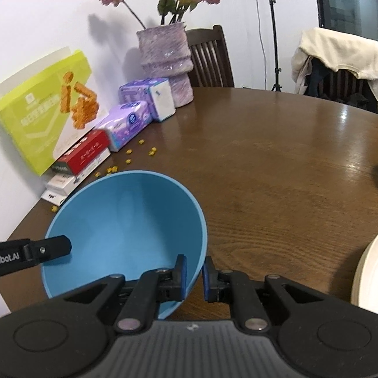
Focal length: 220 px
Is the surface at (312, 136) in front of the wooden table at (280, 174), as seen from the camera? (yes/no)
no
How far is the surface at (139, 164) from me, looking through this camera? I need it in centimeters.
38.8 cm
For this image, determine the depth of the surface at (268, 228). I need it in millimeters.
240 mm
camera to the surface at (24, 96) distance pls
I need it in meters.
0.263 m
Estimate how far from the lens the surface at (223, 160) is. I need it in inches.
13.9 in
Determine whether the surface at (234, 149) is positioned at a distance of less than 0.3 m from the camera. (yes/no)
no
